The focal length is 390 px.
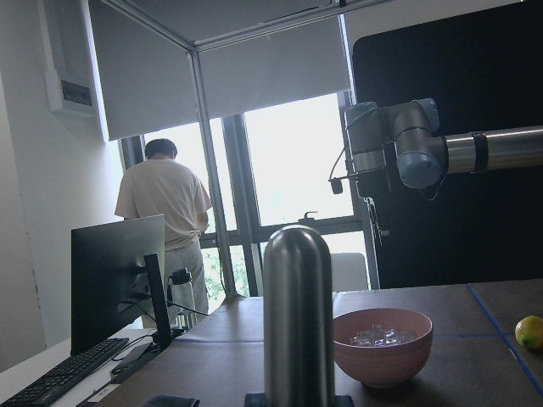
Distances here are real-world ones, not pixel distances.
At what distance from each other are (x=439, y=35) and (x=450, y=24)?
72 millimetres

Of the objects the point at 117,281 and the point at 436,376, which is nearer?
the point at 436,376

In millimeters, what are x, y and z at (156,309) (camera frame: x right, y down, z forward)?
(-346, 312, 1182)

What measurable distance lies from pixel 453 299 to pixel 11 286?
203.5 centimetres

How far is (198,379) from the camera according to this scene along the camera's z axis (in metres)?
0.841

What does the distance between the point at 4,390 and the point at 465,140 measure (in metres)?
1.345

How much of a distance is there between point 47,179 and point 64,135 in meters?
0.300

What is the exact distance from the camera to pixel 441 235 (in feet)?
6.447

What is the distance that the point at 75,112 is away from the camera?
7.579ft

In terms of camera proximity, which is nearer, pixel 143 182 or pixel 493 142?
pixel 493 142

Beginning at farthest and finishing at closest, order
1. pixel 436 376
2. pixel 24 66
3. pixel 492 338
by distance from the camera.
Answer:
pixel 24 66 > pixel 492 338 > pixel 436 376

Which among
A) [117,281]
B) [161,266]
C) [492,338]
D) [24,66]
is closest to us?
[492,338]

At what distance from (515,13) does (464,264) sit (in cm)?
124.6

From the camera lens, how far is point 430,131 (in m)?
0.785

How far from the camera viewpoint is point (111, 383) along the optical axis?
97.3 centimetres

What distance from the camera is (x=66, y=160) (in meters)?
2.250

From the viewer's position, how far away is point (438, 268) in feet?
6.497

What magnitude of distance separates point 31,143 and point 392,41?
6.387ft

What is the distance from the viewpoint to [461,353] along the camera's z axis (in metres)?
0.783

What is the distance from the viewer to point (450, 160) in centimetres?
73.8

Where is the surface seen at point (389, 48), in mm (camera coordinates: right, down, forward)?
(615, -820, 2058)

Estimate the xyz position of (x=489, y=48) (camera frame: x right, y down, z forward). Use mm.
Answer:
(1073, -777, 1943)

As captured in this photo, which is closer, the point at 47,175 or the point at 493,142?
the point at 493,142
